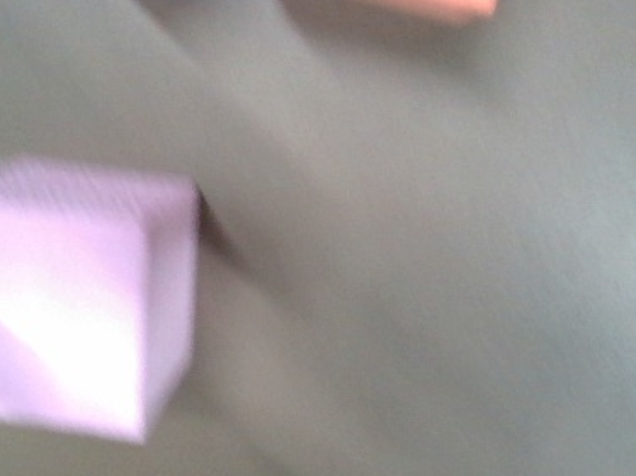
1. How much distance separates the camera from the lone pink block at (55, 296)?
17.3 cm.
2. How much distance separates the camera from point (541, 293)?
23.1 cm.
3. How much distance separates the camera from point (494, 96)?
21.4 cm.
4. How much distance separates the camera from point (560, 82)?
21.2 cm.
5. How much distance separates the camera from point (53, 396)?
18.1 cm.
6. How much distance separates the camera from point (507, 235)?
22.5 cm.
